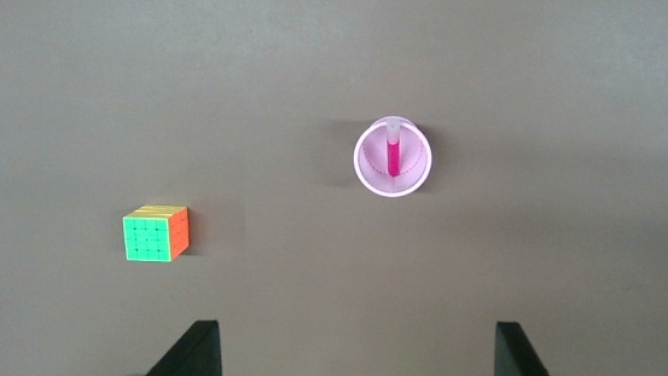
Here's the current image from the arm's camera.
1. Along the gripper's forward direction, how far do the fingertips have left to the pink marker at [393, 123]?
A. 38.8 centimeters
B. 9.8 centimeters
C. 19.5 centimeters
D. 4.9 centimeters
A
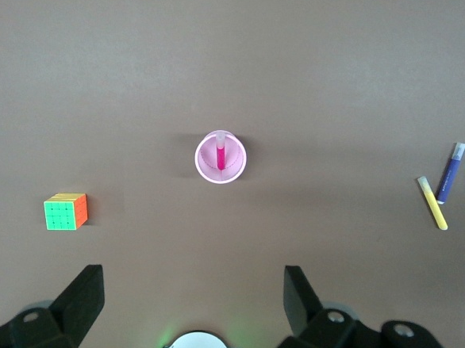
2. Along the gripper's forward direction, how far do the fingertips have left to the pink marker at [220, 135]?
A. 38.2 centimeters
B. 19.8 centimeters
A
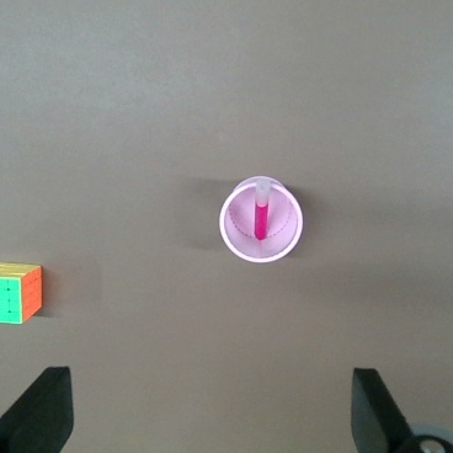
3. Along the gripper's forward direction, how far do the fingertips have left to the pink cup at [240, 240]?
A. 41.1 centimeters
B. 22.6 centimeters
A
